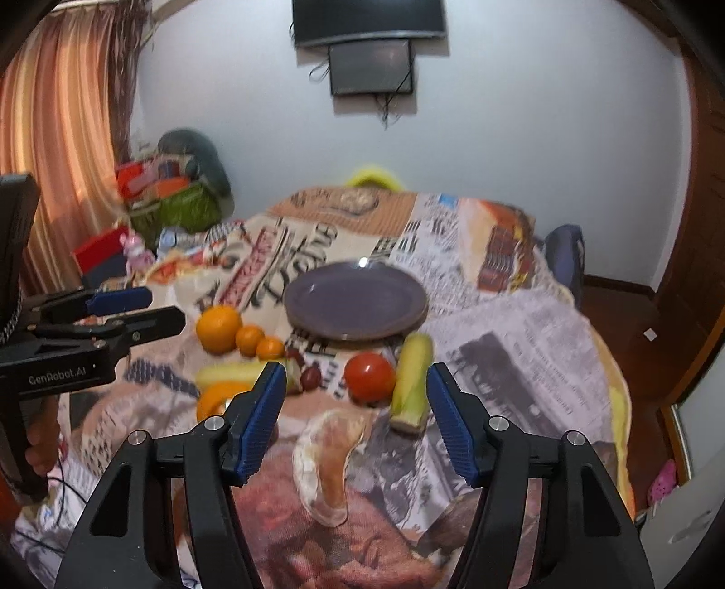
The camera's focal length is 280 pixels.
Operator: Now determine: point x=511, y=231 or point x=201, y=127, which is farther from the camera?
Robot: Point x=201, y=127
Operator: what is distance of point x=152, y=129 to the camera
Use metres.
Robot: 1.34 m
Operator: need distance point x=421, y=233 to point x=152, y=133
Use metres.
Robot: 2.09 m
